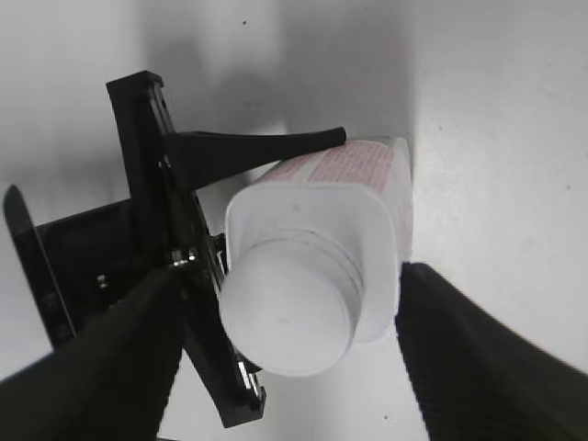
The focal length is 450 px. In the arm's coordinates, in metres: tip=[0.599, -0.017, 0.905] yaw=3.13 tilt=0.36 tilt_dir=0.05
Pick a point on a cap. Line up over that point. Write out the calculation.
Cap: pixel (289, 317)
Where the gripper would land: (291, 298)
Gap right in the picture ≈ 0.002 m
Gap up in the picture ≈ 0.000 m
Picture right, in the arm's axes = (cos(yaw), sin(yaw)) = (cos(3.13), sin(3.13)) = (-1.000, 0.012)
Picture up, in the arm's axes = (-sin(yaw), cos(yaw)) = (-0.012, -1.000)
Move = gap right * picture right + gap up * picture up = 0.002 * (-1.000, 0.012) + 0.000 * (-0.012, -1.000) = (-0.002, 0.000) m
Target = tip + move = (0.599, -0.017) + (-0.002, 0.000) = (0.597, -0.017) m
Distance to move = sqrt((-0.002)^2 + 0.000^2) = 0.002 m
Lined up before moving (within 0.02 m)? 0.002 < 0.02, so yes
